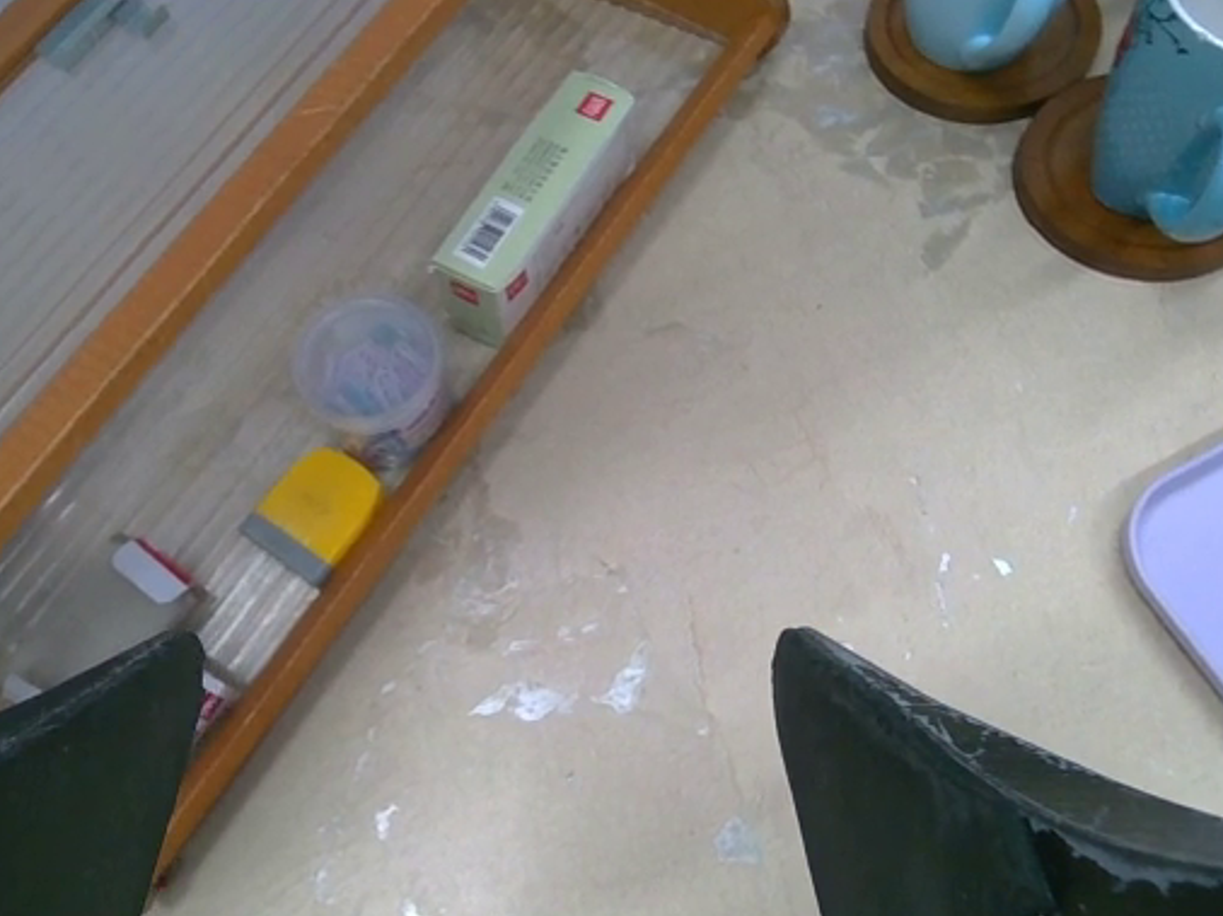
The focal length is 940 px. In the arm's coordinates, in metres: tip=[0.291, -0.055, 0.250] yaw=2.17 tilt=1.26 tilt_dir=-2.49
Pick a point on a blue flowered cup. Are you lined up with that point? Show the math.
Blue flowered cup: pixel (1197, 117)
Going straight down, the gripper lands at: (598, 809)
Gap right in the image ~ 0.233 m
Gap up in the image ~ 0.227 m
Image right, in the arm's axes = (cos(yaw), sin(yaw)) = (cos(2.17), sin(2.17)) = (-0.564, 0.826)
Image up, in the arm's axes = (-sin(yaw), cos(yaw)) = (-0.826, -0.564)
Move = gap right * image right + gap up * image up = 0.233 * (-0.564, 0.826) + 0.227 * (-0.826, -0.564) = (-0.319, 0.064) m
New position = tip + move = (0.291, -0.055) + (-0.319, 0.064) = (-0.028, 0.009) m
Length of the move = sqrt((-0.319)**2 + 0.064**2) = 0.325 m
Lined up (within 0.02 m)? 0.325 >= 0.02, so no
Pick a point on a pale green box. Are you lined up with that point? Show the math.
Pale green box: pixel (549, 189)
Going straight down, the gripper lands at: (598, 809)
Gap right in the image ~ -0.009 m
Gap up in the image ~ 0.241 m
Image right, in the arm's axes = (cos(yaw), sin(yaw)) = (cos(2.17), sin(2.17)) = (-0.564, 0.826)
Image up, in the arm's axes = (-sin(yaw), cos(yaw)) = (-0.826, -0.564)
Move = gap right * image right + gap up * image up = -0.009 * (-0.564, 0.826) + 0.241 * (-0.826, -0.564) = (-0.194, -0.143) m
New position = tip + move = (0.291, -0.055) + (-0.194, -0.143) = (0.097, -0.198) m
Length of the move = sqrt((-0.194)**2 + (-0.143)**2) = 0.241 m
Lined up (within 0.02 m)? 0.241 >= 0.02, so no
